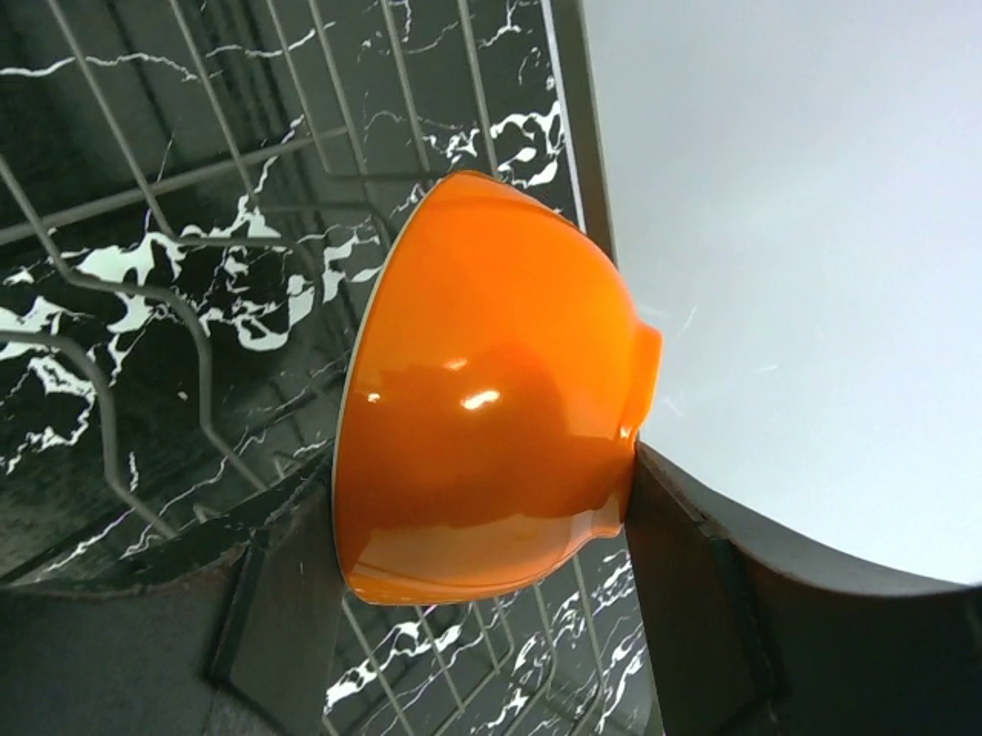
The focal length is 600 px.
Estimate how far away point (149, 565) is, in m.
0.074
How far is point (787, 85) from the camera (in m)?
0.260
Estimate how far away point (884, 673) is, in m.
0.052
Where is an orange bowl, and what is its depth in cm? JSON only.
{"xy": [499, 390], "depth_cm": 11.0}
